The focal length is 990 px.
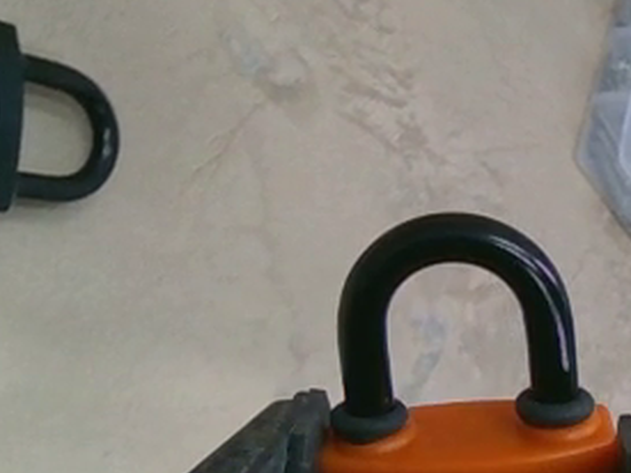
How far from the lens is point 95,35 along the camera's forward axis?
13.35 inches

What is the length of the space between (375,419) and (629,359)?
1.755 ft

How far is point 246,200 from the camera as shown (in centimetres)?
38.4

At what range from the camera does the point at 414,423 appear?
0.14m

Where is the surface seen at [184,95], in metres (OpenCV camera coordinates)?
(-0.043, -0.049, 0.365)

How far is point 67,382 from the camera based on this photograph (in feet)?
1.08

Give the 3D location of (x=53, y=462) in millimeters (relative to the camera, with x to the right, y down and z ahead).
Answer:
(-78, 70, 325)

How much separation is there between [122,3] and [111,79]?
0.03m

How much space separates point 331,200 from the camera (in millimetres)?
418

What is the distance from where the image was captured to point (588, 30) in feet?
1.93

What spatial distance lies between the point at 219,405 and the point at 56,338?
7.1 centimetres

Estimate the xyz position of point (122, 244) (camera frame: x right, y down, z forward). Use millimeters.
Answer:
(-61, 3, 345)

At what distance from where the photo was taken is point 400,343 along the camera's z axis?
0.45m

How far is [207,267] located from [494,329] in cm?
19.2

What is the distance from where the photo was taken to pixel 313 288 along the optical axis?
409 mm

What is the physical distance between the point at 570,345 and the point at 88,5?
0.25m

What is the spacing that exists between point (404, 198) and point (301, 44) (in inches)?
3.47

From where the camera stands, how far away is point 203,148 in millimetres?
370
